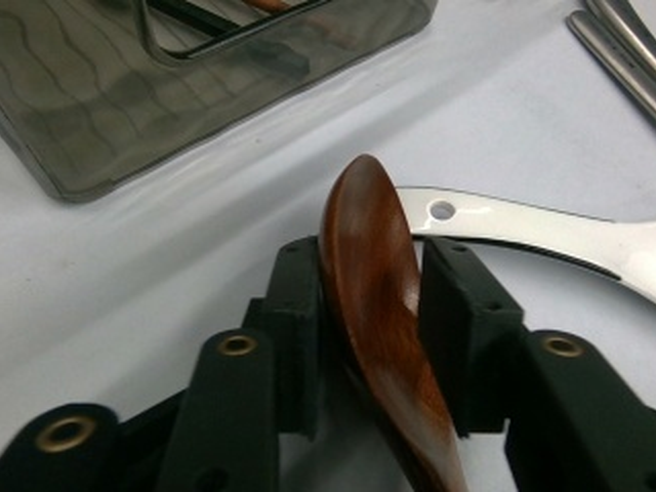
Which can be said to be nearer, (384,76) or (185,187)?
(185,187)

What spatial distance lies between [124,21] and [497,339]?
9.3 centimetres

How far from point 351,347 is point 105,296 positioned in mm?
67

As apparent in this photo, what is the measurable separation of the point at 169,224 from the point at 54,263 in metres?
0.03

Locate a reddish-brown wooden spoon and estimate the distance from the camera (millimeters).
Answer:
(374, 308), 89 millimeters

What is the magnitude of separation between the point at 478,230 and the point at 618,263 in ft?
0.14

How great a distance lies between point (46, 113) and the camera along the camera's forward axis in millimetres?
94

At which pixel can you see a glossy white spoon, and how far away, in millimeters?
(636, 255), 122 millimeters

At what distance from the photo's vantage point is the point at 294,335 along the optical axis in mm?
71

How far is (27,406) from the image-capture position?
0.10 metres

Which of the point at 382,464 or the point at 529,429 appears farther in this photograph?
the point at 382,464

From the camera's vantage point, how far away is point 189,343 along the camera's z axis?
108 millimetres

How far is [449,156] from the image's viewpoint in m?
0.15

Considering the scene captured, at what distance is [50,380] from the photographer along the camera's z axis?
0.10 metres

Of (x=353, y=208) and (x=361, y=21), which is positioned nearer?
(x=353, y=208)

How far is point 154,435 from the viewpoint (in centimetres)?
6.1

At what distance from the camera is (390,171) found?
0.459 feet

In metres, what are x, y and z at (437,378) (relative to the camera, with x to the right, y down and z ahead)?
(0.021, 0.025, 0.084)

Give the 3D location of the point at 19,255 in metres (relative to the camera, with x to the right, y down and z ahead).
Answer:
(-0.078, 0.002, 0.113)
